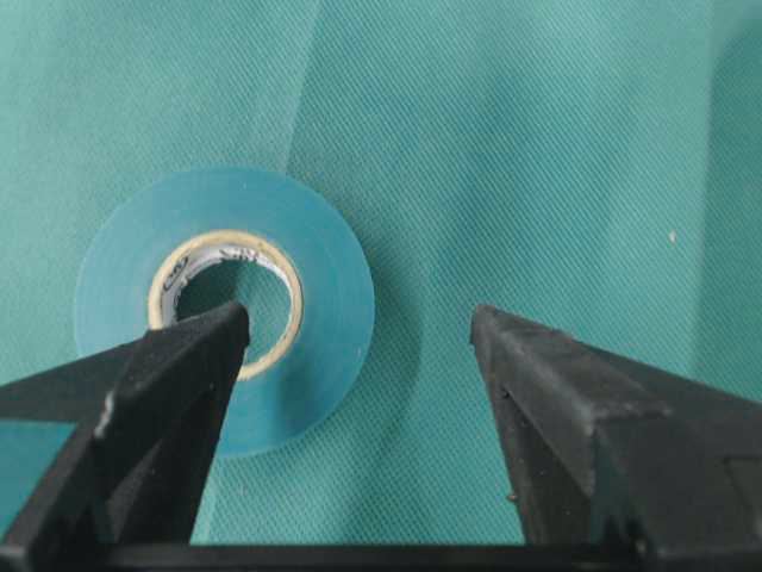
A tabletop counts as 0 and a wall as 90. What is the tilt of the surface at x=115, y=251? ~1°.
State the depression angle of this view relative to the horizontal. ~77°.
